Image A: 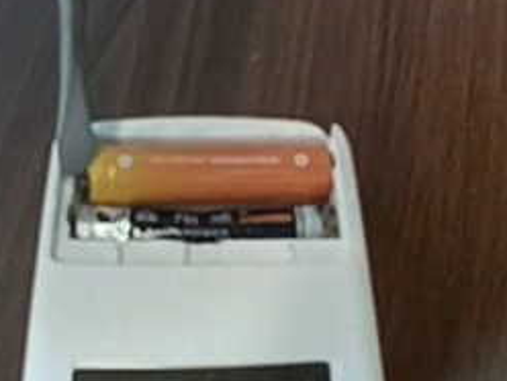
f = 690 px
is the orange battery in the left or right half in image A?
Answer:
Left.
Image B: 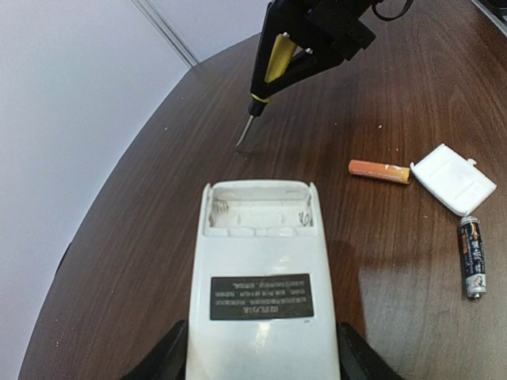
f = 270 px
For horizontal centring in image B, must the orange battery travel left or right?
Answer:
Left.
